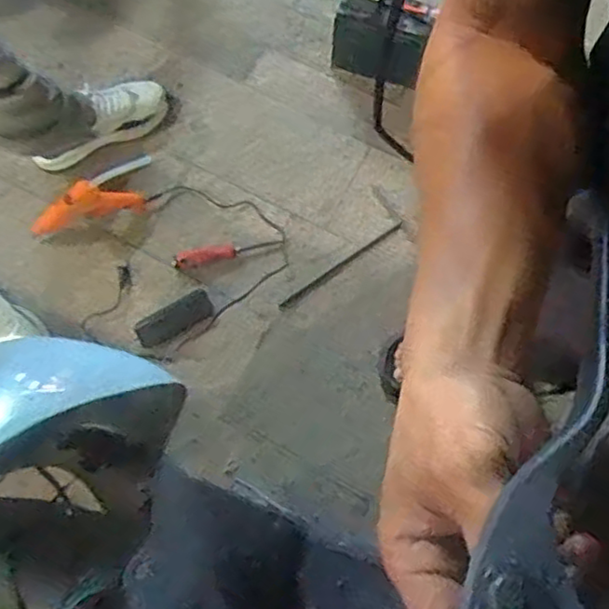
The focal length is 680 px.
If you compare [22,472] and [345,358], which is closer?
[22,472]

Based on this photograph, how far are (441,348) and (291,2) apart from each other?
122.4 cm

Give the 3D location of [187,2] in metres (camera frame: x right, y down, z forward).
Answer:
(-0.233, -0.602, 1.335)

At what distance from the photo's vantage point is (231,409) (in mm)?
1164

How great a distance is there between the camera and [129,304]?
1189mm

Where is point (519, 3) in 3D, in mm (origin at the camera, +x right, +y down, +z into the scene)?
(103, -144, 324)

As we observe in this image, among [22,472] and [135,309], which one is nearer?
[22,472]

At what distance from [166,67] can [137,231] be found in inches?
13.39

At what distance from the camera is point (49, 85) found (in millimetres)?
1105

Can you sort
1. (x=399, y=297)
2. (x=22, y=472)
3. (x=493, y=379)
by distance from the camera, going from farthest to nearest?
(x=399, y=297) > (x=22, y=472) > (x=493, y=379)

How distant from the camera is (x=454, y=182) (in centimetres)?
34.3

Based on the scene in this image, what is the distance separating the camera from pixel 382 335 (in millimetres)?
1211

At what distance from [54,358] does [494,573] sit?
55.3 centimetres

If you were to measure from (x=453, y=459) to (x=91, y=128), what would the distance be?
1.05m

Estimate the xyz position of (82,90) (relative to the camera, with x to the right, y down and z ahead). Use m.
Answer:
(-0.385, -0.371, 1.166)

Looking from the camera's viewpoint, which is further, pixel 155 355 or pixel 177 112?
pixel 177 112

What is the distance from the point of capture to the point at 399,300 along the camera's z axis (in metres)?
1.23

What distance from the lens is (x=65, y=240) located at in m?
1.14

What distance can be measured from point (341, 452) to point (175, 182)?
553 millimetres

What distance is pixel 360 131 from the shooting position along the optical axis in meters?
1.28

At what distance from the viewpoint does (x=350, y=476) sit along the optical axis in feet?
3.74

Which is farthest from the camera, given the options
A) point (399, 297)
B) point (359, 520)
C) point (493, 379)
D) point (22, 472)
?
point (399, 297)

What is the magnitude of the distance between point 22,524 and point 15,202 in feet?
2.17
